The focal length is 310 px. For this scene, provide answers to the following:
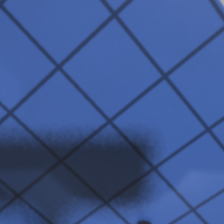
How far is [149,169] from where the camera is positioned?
0.450ft

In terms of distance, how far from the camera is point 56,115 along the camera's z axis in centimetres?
13.3

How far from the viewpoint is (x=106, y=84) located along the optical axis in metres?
0.126

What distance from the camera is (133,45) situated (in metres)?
0.120

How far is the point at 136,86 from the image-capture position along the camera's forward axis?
12.5cm

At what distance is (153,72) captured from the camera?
12.3cm
